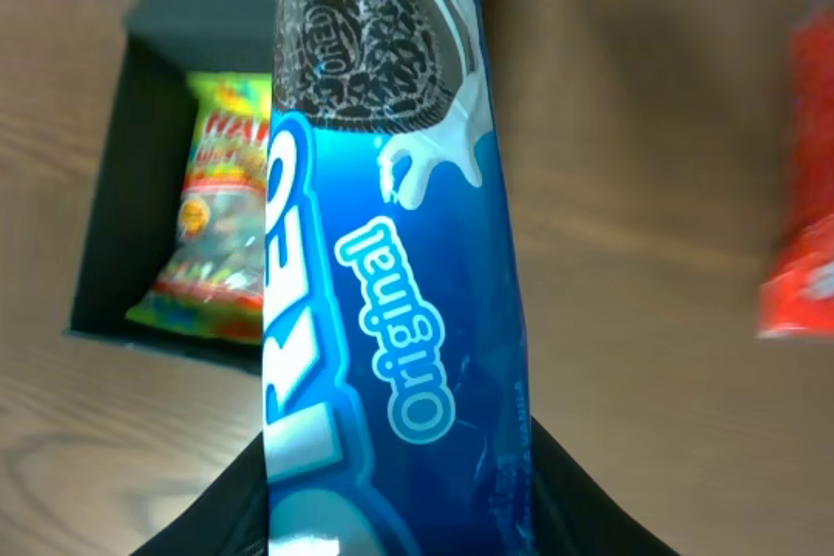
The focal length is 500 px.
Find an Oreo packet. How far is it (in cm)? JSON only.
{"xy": [393, 355], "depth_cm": 7.1}
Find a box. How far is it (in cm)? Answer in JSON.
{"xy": [190, 36], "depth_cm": 27.6}
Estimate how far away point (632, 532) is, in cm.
6.1
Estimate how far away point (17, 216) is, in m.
0.390
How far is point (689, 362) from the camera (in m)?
0.277
